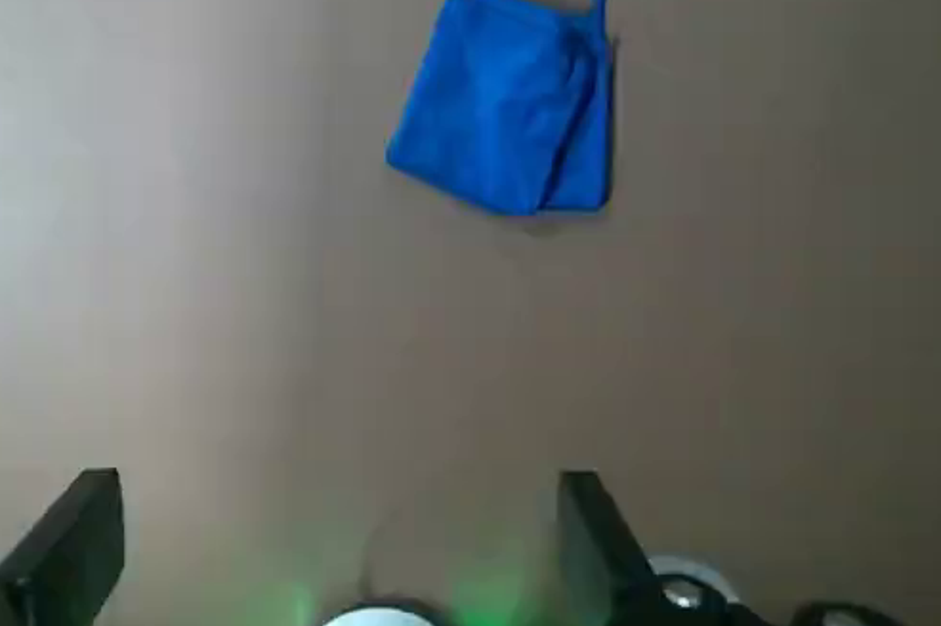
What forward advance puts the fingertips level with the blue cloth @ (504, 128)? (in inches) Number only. 15.4
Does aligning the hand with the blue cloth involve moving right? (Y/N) Y
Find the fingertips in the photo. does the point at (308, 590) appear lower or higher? lower
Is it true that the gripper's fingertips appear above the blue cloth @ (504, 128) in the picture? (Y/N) N
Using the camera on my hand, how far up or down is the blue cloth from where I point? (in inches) 3.0 up
